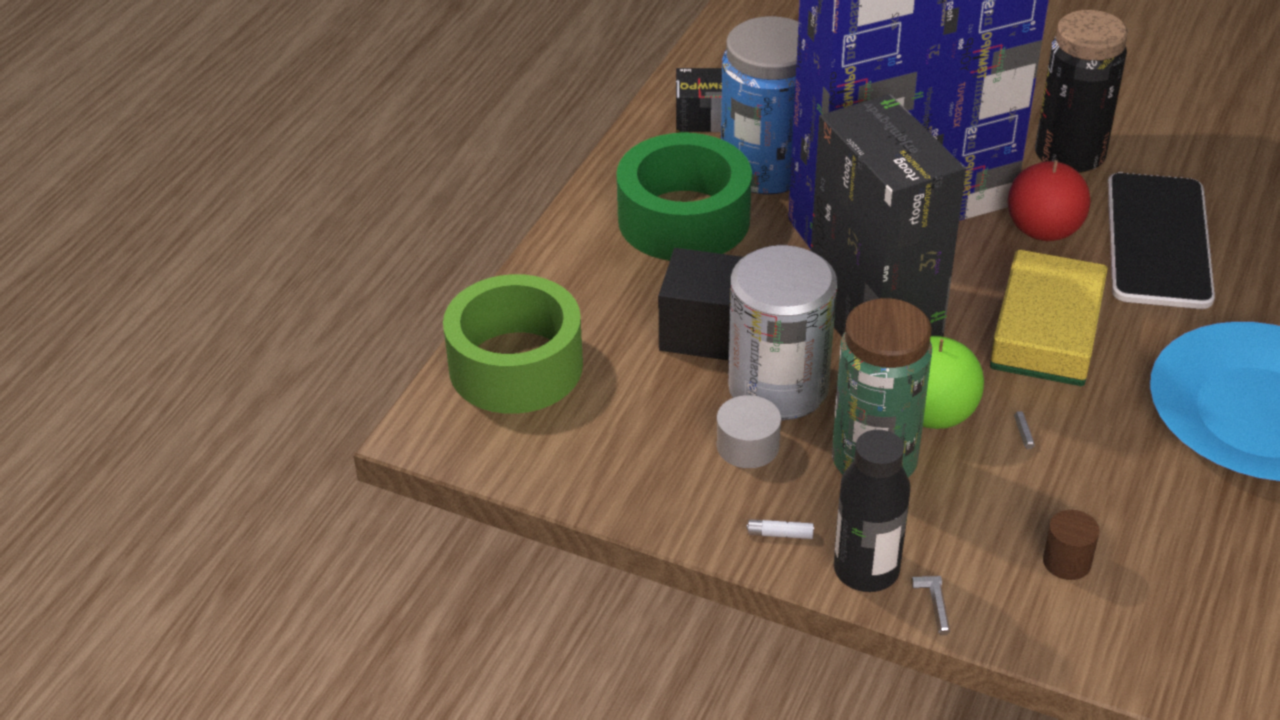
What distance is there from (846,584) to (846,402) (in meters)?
0.12

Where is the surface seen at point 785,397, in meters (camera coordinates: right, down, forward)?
(0.104, 0.027, 1.281)

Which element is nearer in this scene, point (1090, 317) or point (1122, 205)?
point (1090, 317)

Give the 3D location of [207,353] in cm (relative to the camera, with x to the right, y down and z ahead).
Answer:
(-61.5, -0.9, 254.8)

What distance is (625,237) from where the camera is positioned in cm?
145.5

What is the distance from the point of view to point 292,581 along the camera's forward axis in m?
2.24

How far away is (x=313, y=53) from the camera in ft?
10.18

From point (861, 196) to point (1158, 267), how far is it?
0.29 metres

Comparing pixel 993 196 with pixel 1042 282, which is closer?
pixel 1042 282

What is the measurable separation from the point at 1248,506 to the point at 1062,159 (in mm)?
381

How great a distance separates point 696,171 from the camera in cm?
148.6

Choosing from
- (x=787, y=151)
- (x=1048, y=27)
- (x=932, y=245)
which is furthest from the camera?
(x=1048, y=27)

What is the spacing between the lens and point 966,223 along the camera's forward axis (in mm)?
1464

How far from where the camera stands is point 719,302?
1313 mm

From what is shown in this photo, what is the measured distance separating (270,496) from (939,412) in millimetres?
1297

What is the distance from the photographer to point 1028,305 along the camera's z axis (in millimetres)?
1342

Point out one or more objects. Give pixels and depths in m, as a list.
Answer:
- box (886, 209): 1.232 m

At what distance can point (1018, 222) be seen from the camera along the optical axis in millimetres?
1428
